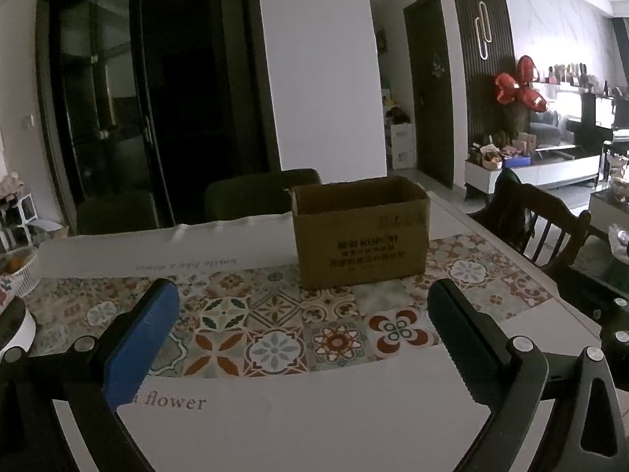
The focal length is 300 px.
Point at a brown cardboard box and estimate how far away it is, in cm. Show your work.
Position in the image: (359, 232)
Endpoints: (295, 239), (428, 224)
Apparent size = sqrt((428 - 295)**2 + (239 - 224)**2) = 134 px
Actual size ~ 22.2 cm
Distance from the camera = focal length * actual size / apparent size = 300 * 22.2 / 134 = 49.7 cm
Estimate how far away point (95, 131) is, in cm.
156.1
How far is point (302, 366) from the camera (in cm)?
35.5
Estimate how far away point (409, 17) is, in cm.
299.6
